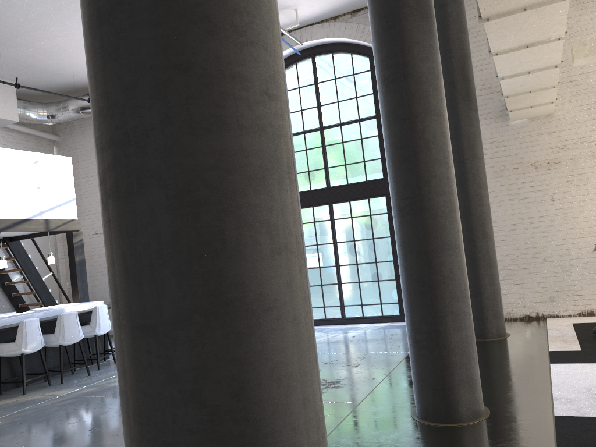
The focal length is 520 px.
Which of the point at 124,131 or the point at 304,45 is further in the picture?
the point at 304,45

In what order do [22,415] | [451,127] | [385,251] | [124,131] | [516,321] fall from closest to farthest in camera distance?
1. [124,131]
2. [22,415]
3. [451,127]
4. [516,321]
5. [385,251]

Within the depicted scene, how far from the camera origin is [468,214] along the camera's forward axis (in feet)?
22.3

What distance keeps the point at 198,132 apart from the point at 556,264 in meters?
7.66

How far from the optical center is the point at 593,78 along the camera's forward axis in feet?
24.2

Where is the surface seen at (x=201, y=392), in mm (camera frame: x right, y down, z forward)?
(-213, 356, 1142)

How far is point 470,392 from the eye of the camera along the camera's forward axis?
394 cm

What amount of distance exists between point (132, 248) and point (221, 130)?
341mm

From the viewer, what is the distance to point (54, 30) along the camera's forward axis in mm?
8383

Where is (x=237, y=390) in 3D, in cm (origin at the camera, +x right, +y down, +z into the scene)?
(-13, 35, 115)

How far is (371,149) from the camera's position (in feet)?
29.9

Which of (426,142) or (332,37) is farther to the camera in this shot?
(332,37)

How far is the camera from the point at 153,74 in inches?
46.0

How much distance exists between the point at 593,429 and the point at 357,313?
19.2 feet

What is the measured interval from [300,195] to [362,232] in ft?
4.53

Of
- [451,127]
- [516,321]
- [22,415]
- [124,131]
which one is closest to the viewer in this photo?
[124,131]

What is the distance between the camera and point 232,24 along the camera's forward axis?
122 cm

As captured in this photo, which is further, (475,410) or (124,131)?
(475,410)

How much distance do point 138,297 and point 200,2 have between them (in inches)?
27.2

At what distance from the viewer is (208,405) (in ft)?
3.74

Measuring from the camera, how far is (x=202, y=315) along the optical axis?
115 cm

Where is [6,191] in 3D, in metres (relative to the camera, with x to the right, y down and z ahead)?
(-4.44, -0.61, 7.86)

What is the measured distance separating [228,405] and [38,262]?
1166 cm
